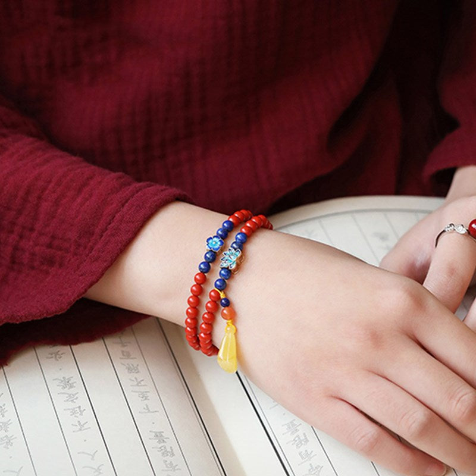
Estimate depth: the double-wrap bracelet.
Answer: 16.3 inches
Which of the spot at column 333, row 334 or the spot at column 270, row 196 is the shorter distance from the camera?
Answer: the spot at column 333, row 334
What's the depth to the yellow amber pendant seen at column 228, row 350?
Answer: 16.3 inches
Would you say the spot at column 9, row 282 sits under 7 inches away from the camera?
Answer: no
